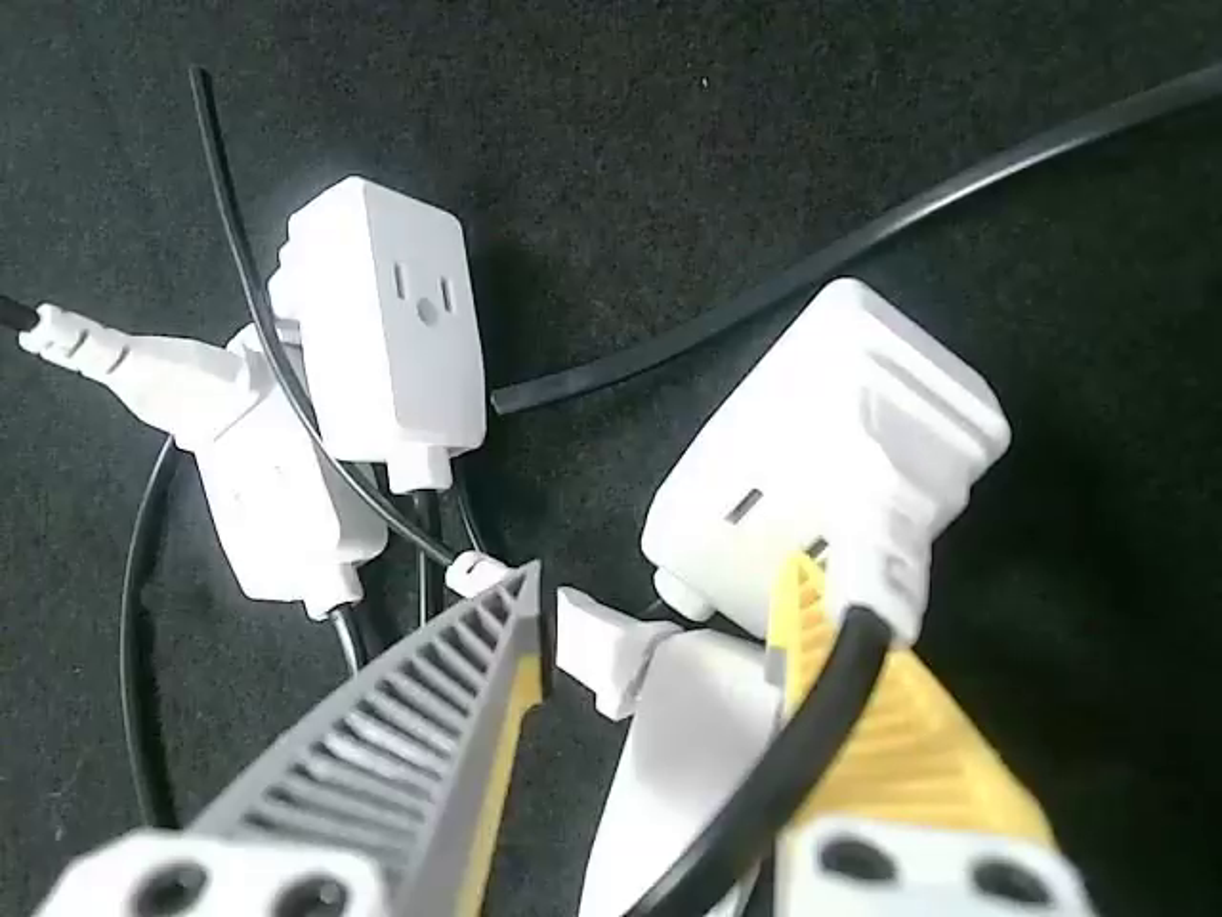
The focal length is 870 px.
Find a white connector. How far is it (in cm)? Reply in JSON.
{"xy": [371, 277], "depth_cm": 14.9}
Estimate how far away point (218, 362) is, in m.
0.173
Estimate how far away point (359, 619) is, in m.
0.185
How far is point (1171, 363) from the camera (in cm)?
12.9
